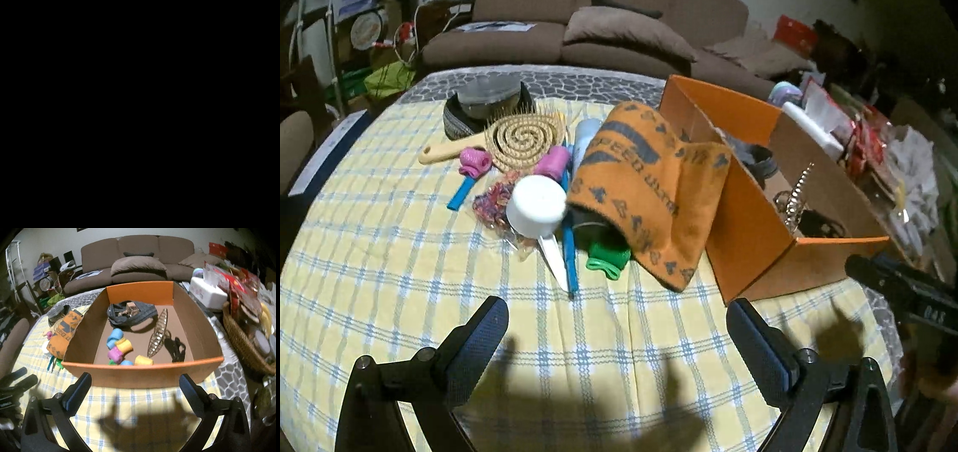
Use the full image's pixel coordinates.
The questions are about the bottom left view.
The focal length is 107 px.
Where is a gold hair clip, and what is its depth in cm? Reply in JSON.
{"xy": [157, 335], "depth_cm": 24.5}
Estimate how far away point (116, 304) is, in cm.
36.5
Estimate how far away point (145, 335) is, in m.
0.285
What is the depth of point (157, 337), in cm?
24.4
